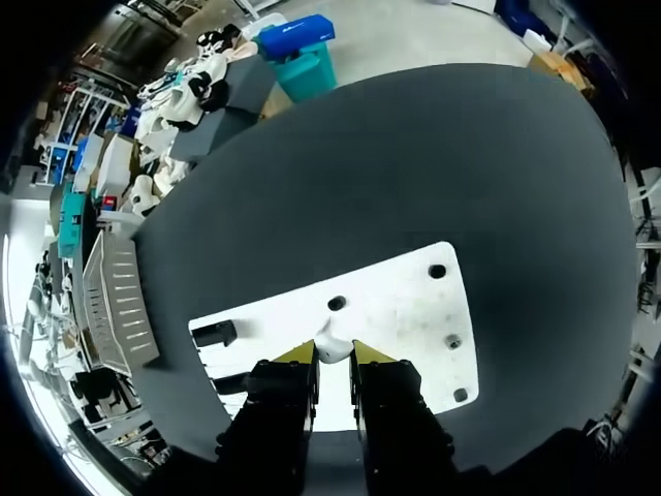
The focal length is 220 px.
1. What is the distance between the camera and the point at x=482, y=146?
14.3 centimeters.
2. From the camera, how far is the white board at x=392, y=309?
16.3 centimeters.
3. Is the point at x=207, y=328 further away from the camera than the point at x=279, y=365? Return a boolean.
True
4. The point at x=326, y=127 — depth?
17.8 centimeters.
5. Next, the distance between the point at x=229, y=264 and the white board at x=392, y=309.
16.5 centimeters.
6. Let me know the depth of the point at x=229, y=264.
20.8 centimeters.
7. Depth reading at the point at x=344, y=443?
18.6 centimeters.
